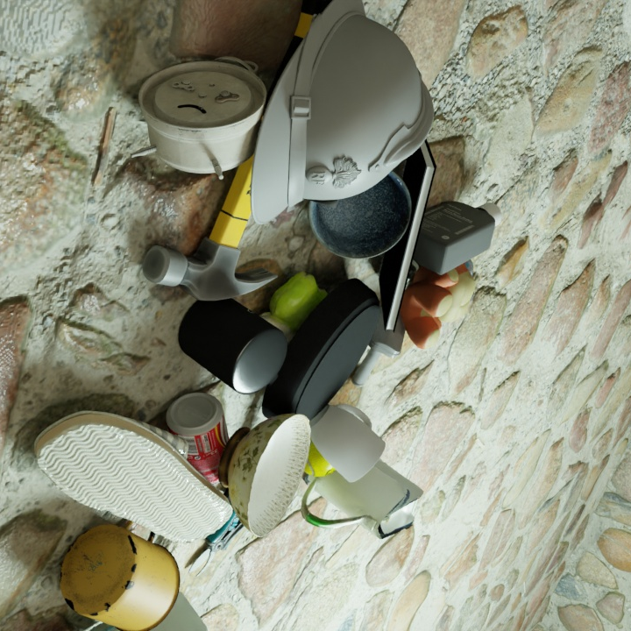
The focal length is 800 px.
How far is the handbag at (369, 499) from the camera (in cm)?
114.5
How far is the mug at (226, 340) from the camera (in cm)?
86.1
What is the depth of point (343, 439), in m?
1.034
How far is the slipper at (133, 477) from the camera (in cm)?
84.3
